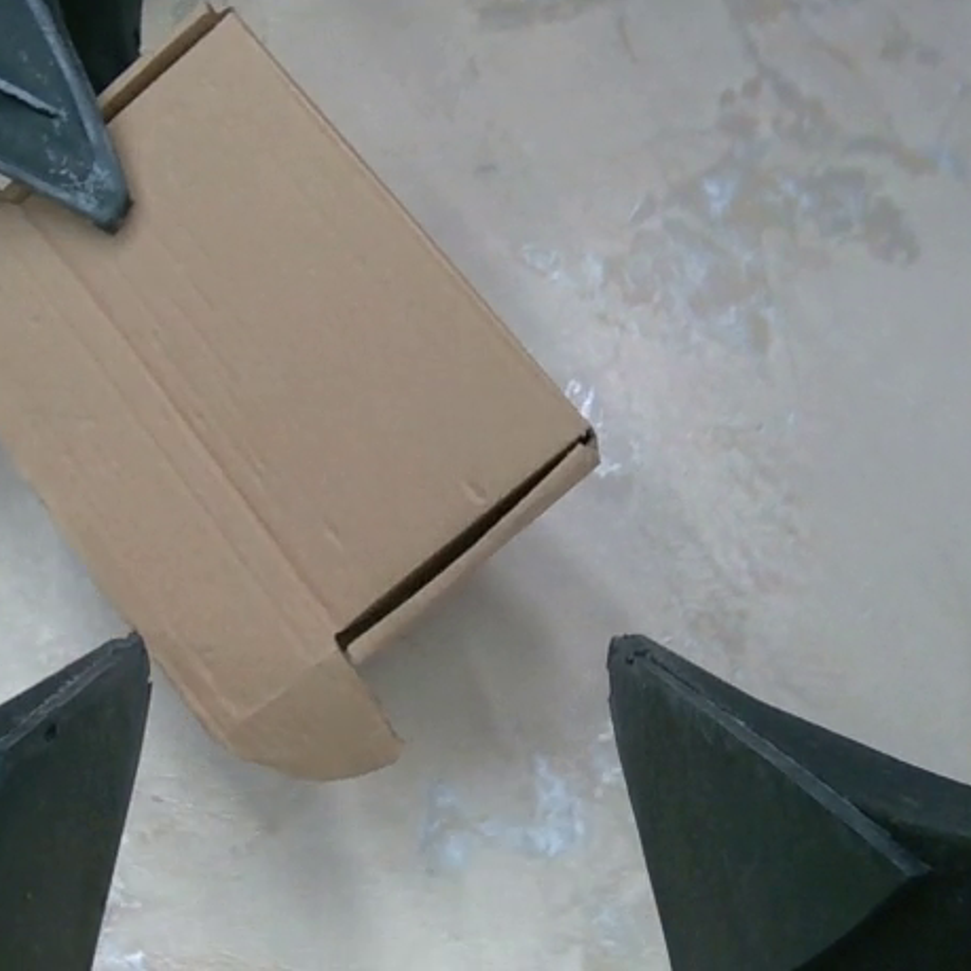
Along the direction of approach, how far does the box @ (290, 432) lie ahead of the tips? Approx. 0.109 m.
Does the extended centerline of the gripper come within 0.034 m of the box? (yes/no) No.
